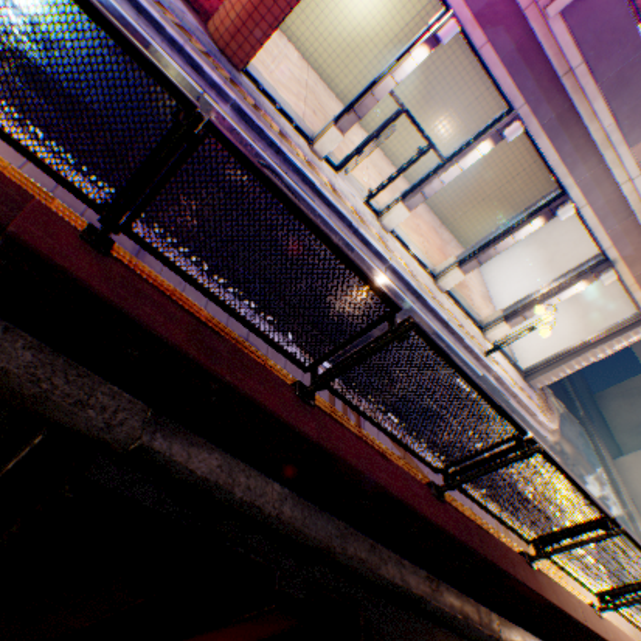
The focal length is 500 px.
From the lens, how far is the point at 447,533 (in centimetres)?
560

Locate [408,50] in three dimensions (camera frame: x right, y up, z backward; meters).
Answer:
(1.99, 6.15, -12.48)

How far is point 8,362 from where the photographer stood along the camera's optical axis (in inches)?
138

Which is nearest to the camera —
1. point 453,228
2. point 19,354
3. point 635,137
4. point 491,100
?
point 19,354

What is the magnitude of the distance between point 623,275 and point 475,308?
482 cm

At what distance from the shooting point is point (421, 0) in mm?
18256

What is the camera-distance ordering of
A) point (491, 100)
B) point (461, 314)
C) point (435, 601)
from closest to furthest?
point (435, 601), point (461, 314), point (491, 100)

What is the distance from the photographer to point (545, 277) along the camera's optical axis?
21.4m

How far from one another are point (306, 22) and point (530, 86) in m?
9.25

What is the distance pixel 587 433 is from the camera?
24.9 metres

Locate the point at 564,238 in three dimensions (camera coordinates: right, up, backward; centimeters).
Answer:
(1013, 326, -2205)

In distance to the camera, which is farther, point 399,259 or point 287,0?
point 399,259

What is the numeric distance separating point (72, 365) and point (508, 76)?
486 inches

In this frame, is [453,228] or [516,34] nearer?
[516,34]

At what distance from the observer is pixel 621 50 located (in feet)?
40.0

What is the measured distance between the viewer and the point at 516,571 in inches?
252

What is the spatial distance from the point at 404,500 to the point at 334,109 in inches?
655

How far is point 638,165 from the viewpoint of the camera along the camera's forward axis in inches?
541

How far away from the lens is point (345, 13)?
18.4 m

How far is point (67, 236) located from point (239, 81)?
988 centimetres

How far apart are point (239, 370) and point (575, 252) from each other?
20.3m

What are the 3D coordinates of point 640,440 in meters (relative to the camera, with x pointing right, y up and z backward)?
(18.28, -7.07, -29.10)

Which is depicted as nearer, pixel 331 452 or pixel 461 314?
pixel 331 452
